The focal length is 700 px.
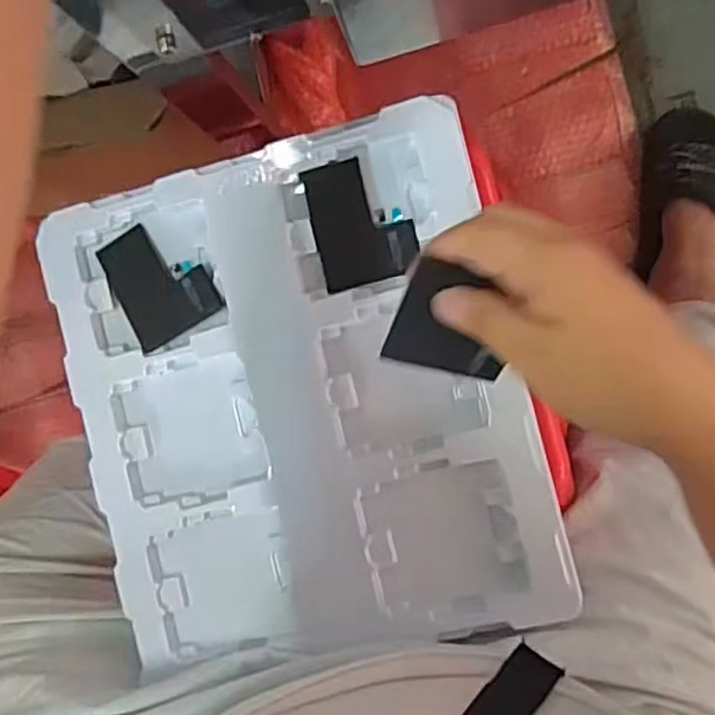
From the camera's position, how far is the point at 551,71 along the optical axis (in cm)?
89.2

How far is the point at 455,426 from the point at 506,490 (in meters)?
0.047

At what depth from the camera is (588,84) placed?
0.894m

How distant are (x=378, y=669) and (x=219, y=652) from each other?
126mm

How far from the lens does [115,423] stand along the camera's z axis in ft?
1.497

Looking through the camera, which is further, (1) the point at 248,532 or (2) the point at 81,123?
(2) the point at 81,123

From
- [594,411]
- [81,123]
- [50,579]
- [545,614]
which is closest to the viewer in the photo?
[594,411]

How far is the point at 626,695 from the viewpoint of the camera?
37.9 centimetres

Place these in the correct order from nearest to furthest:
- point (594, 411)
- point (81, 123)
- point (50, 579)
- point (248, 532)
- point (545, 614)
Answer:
point (594, 411) < point (545, 614) < point (248, 532) < point (50, 579) < point (81, 123)

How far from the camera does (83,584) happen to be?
0.535 m

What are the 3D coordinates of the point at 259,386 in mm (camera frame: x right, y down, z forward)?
(-60, 18, 434)

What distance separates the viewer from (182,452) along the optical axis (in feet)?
1.505

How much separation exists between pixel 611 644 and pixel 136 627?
0.291 meters

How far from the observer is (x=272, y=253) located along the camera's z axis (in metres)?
0.438

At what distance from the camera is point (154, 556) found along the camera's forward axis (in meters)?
0.454

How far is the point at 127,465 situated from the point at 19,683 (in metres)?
0.155

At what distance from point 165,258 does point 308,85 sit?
0.504 m

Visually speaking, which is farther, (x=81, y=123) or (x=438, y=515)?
(x=81, y=123)

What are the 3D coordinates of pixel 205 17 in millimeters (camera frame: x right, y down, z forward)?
(-73, -163, 337)

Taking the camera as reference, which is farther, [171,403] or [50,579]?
[50,579]

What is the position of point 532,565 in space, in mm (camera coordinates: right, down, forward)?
(102, 121, 410)

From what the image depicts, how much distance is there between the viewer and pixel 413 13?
43.4 cm

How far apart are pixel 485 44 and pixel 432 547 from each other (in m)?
0.712
